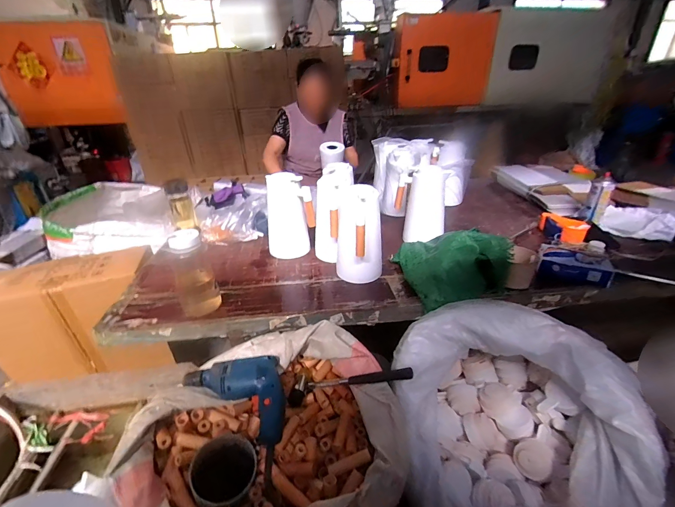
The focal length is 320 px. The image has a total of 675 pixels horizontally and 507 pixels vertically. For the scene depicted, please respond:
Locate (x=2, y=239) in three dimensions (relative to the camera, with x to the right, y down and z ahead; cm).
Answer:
(-186.7, -7.5, 177.1)

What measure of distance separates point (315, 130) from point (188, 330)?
1423mm

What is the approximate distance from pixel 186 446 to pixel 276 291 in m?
0.389

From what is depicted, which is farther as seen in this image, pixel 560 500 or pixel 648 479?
pixel 560 500

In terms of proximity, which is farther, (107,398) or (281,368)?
(107,398)

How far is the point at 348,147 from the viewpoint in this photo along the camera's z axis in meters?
1.922

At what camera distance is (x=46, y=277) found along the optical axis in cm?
91.2

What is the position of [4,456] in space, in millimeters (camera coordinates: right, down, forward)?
(-737, 449, 703)

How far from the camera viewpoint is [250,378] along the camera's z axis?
2.135 feet

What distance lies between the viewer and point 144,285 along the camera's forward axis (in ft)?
2.810

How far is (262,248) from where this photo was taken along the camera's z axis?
1054 millimetres

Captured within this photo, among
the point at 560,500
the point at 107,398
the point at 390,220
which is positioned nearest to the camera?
the point at 560,500

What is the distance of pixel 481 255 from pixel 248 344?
624mm

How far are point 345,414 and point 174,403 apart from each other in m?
0.335

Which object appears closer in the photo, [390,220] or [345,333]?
[345,333]

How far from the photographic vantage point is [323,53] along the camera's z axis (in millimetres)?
2502

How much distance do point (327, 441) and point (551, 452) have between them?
44.6 centimetres

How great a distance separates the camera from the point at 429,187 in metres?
1.049

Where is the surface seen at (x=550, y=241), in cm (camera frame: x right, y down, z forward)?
(78.7, -4.4, 117.9)

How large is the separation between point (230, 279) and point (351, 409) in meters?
0.476

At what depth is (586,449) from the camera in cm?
57.1

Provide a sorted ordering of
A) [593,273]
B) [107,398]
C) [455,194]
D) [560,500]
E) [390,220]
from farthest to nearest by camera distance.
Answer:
[455,194]
[390,220]
[593,273]
[107,398]
[560,500]

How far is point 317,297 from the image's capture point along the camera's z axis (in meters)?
0.828
